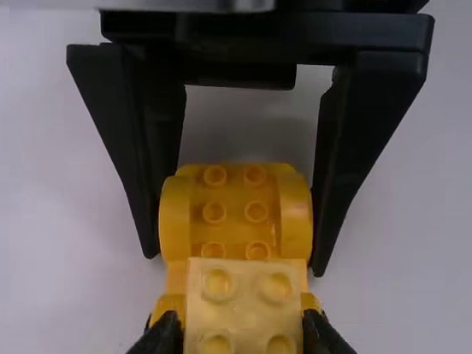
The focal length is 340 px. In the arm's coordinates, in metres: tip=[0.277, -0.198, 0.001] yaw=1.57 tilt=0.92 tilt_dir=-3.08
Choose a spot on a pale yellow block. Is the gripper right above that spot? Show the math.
Pale yellow block: at (245, 330)
Spot straight below the gripper: (237, 329)
Error right in the image ≈ 0.003 m
Error up in the image ≈ -0.001 m
Image right, in the arm's axes = (cos(yaw), sin(yaw)) = (cos(1.57), sin(1.57)) = (0.001, 1.000)
Image up, in the arm's axes = (-sin(yaw), cos(yaw)) = (-1.000, 0.001)
Move = error right × image right + error up × image up = 0.003 × (0.001, 1.000) + (-0.001) × (-1.000, 0.001) = (0.001, 0.003) m
New position = tip + move = (0.277, -0.198) + (0.001, 0.003) = (0.278, -0.195) m
Length of the move = √(0.001² + 0.003²) = 0.003 m
Lined up (within 0.02 m)? 0.003 < 0.02, so yes
